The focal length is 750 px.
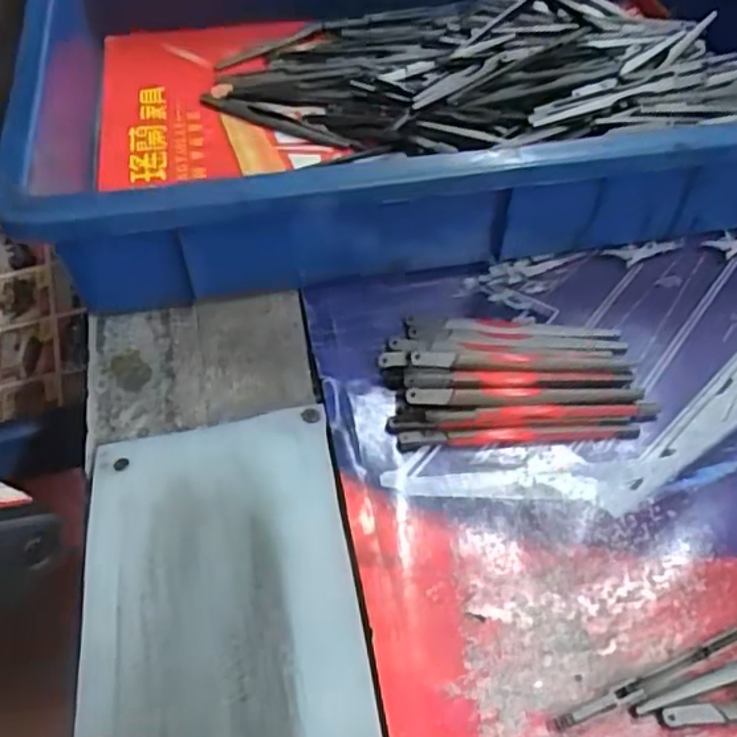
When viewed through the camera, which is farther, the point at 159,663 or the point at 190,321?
the point at 190,321

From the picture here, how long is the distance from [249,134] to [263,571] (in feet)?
0.918

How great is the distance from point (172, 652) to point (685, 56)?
15.69 inches

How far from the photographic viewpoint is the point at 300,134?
1.474 ft

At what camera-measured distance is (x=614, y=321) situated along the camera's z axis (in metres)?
0.360

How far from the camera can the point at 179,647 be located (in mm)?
262

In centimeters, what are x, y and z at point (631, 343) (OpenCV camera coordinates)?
(12.4, -1.2, 34.9)

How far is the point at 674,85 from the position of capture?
0.388 meters

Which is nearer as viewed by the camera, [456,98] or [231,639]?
[231,639]

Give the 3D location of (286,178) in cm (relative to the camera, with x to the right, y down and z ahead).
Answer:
(-3.3, -7.8, 30.6)

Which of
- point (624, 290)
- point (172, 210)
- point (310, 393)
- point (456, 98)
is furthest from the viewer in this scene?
point (456, 98)

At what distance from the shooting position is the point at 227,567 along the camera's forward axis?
0.899 ft

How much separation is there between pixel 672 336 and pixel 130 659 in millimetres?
270

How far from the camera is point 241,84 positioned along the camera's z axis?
476 millimetres

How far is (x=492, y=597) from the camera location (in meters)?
0.277

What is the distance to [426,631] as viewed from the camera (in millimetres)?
270

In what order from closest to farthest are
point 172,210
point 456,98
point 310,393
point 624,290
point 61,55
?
point 172,210, point 310,393, point 624,290, point 456,98, point 61,55

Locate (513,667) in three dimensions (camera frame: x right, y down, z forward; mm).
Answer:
(50, 103, 262)

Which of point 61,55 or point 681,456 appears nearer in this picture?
point 681,456

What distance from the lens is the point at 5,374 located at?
57.3cm

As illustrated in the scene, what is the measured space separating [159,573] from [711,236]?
0.322m

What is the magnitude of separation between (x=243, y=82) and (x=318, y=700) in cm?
37.5

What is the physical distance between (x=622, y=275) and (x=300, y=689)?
0.255 meters
